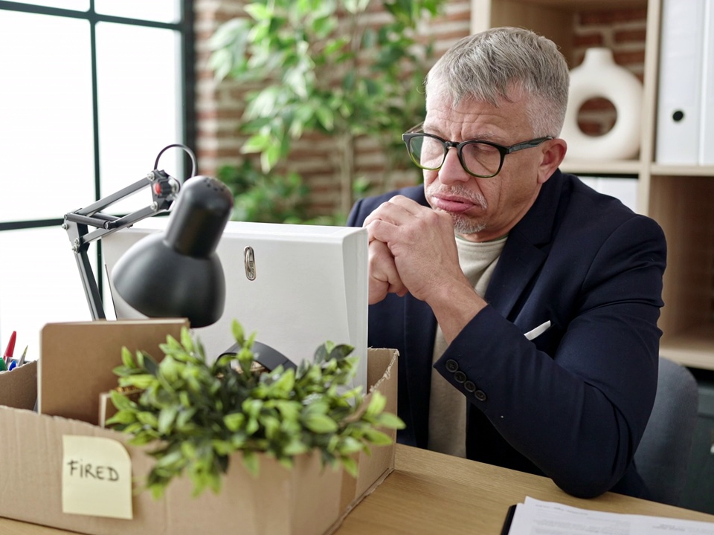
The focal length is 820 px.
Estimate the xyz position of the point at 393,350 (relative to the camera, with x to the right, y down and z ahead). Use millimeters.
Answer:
(50, 115, 1143)

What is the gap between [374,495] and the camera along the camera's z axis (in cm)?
109

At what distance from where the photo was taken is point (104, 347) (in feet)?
3.09

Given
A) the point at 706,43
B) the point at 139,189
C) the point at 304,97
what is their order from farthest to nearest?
the point at 304,97
the point at 706,43
the point at 139,189

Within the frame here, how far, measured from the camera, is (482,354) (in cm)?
118

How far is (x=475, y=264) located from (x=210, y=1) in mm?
1884

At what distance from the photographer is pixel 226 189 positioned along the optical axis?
873 mm

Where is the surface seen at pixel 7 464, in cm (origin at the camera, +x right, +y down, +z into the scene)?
(-42, 24, 97)

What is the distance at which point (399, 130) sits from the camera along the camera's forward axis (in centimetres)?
297

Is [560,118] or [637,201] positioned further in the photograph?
[637,201]

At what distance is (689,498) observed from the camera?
7.26ft

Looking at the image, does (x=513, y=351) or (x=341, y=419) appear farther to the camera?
(x=513, y=351)

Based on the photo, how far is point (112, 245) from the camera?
1.13 m

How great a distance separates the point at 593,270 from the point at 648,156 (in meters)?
1.05

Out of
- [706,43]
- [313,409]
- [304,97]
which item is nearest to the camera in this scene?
[313,409]

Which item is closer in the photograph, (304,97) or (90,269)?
(90,269)

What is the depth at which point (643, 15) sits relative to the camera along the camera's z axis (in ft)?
8.73

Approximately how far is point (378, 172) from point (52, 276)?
1.39m

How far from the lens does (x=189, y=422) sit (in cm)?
77

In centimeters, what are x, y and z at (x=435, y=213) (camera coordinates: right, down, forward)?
(12, -9, 131)

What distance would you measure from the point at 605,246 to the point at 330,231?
615 millimetres

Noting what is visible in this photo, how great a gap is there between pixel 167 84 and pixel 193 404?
252 cm

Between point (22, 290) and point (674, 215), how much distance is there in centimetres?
204
